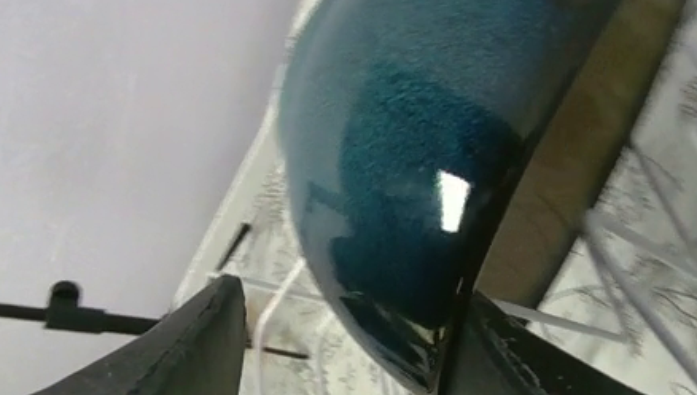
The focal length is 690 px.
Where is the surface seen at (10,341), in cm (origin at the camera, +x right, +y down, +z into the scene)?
(-33.7, 14.3, 67.7)

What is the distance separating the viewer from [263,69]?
662 mm

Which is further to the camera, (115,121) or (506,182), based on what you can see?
(115,121)

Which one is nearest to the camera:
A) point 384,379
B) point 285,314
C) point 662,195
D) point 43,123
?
point 662,195

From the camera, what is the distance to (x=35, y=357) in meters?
0.69

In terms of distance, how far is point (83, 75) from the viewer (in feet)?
2.01

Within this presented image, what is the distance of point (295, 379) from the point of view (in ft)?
1.51

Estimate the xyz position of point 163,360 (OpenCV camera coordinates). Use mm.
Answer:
(-25, 22, 94)

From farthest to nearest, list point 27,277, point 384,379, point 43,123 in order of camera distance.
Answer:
point 27,277
point 43,123
point 384,379

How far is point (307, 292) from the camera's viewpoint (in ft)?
1.54

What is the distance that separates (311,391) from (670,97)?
28.8 centimetres

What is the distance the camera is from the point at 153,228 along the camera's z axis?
2.249ft

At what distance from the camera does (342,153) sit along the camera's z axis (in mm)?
123

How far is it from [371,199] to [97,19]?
1.812 feet

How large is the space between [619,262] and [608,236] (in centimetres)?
1.0

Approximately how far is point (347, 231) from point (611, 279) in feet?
0.48

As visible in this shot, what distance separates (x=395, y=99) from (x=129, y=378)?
0.200 ft

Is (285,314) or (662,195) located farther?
(285,314)

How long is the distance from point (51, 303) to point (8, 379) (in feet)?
0.90

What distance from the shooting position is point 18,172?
623 mm

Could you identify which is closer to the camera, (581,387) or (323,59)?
(581,387)

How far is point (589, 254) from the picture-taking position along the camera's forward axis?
24.7 cm

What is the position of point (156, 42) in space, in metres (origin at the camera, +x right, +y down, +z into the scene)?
(-0.174, -0.140, 0.622)
